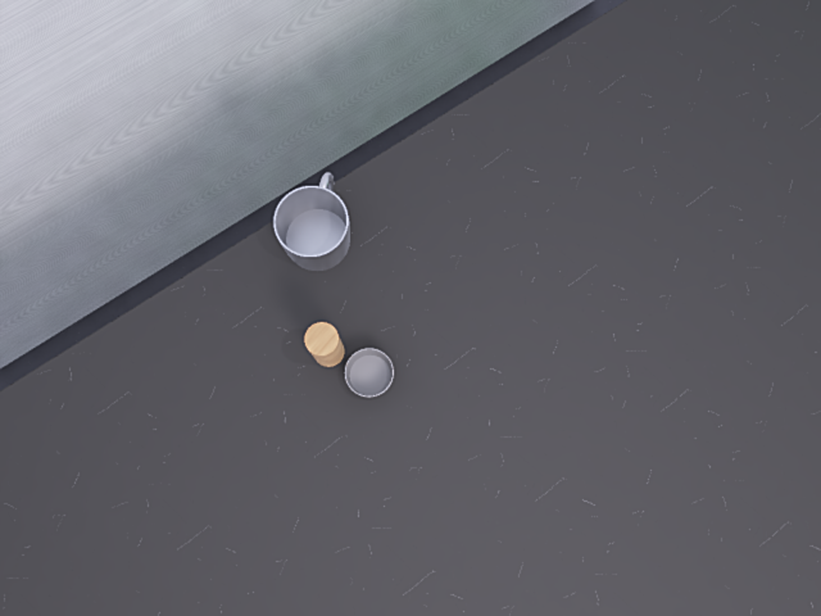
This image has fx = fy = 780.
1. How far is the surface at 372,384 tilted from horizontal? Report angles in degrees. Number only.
0
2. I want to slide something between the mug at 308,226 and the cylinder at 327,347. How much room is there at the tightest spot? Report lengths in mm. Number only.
78
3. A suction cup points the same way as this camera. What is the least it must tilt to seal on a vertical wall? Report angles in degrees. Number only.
78
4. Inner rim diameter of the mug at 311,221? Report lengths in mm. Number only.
81
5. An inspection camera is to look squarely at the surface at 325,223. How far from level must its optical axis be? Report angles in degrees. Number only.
90
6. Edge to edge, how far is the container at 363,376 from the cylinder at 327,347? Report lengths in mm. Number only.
11
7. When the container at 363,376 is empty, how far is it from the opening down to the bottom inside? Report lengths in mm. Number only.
25
